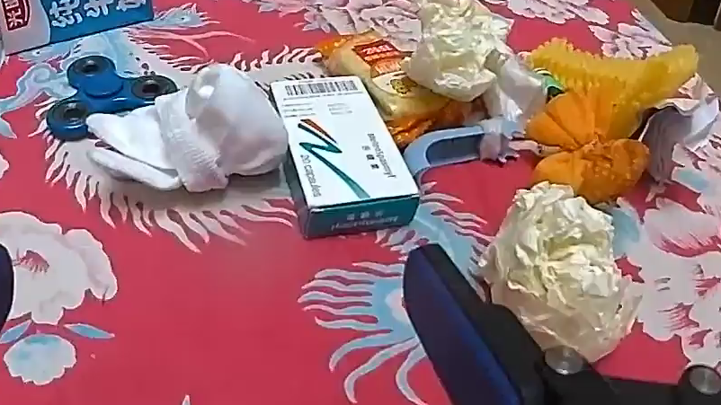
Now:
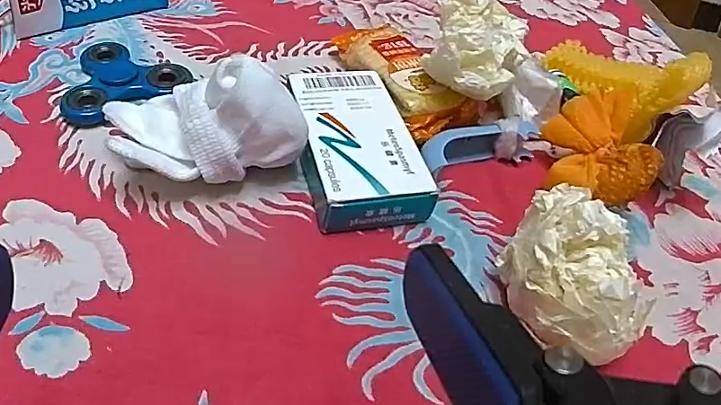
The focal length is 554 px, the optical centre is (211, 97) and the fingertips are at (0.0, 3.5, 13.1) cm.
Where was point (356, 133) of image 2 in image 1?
[337, 138]
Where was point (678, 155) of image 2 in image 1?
[666, 149]
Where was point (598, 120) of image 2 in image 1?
[581, 117]
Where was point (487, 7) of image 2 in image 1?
[469, 8]
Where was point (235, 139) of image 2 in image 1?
[215, 147]
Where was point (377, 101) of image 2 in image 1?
[358, 105]
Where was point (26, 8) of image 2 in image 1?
[13, 24]
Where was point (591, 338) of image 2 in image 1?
[576, 336]
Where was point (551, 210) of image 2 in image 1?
[532, 209]
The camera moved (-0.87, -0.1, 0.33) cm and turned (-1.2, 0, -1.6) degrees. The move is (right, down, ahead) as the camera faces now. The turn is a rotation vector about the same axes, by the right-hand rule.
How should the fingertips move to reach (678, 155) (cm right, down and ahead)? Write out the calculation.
Same point in image 1: (666, 149)
Lens distortion: too large to triangulate
Depth ≈ 20.7 cm
Right of the camera ≈ 24.0 cm
Down from the camera ≈ 3.0 cm
Offset = (right, down, depth) - fingertips = (24.0, 3.0, 20.7) - (0.0, 3.5, 13.1) = (24.0, -0.5, 7.6) cm
Would closing now pinch that exact spot? no
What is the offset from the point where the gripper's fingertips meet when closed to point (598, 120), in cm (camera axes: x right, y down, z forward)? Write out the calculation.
Same point in image 1: (581, 117)
Lens distortion: too large to triangulate
Depth ≈ 22.0 cm
Right of the camera ≈ 18.7 cm
Down from the camera ≈ 1.1 cm
Offset = (right, down, depth) - fingertips = (18.7, 1.1, 22.0) - (0.0, 3.5, 13.1) = (18.7, -2.4, 8.9) cm
Would closing now pinch that exact spot? no
